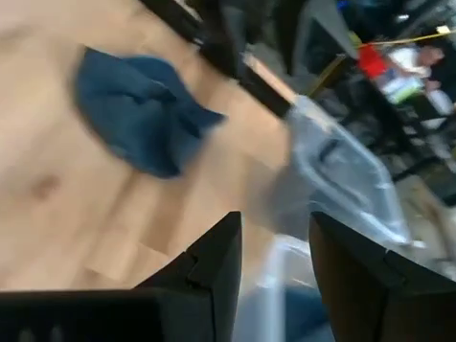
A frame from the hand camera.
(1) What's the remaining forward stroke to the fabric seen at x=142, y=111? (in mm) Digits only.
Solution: 317
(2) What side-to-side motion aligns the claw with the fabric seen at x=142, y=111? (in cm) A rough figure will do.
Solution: left 16
